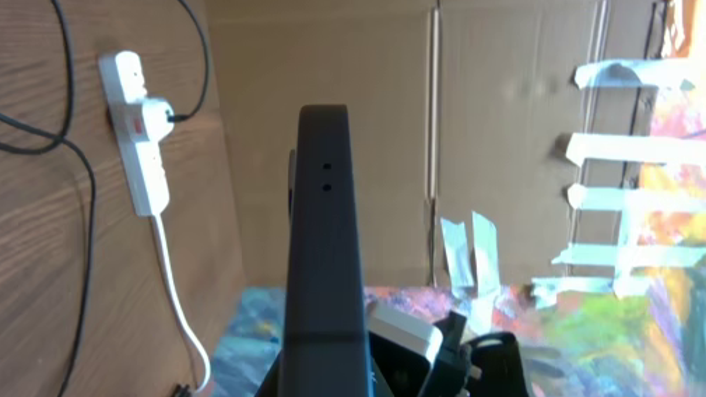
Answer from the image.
Check if pixel 17,130 is closer to camera than pixel 699,259. -> yes
Which is further into the scene, pixel 452,266 or pixel 148,284? -> pixel 452,266
If I'm looking through this camera, how far away is pixel 151,269, in inches? -> 24.6 inches
Say how far pixel 151,269 is from pixel 530,329. I need it in inches. -> 34.8 inches
